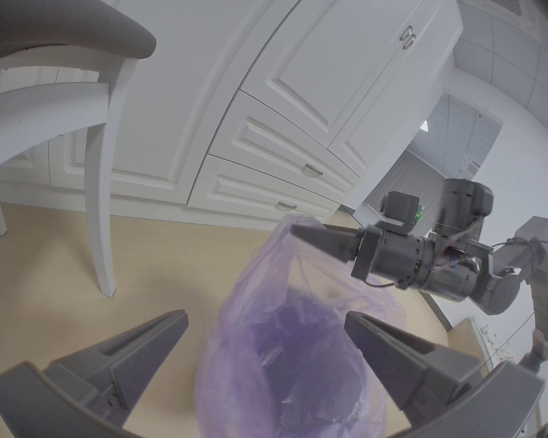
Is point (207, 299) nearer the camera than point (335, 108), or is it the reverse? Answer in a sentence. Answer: The closer one is point (207, 299).
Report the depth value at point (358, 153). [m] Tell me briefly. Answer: About 0.731m.
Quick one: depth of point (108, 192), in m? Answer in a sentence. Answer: The camera is 0.169m from point (108, 192).
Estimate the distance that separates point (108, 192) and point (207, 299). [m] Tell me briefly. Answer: Estimated: 0.339m.
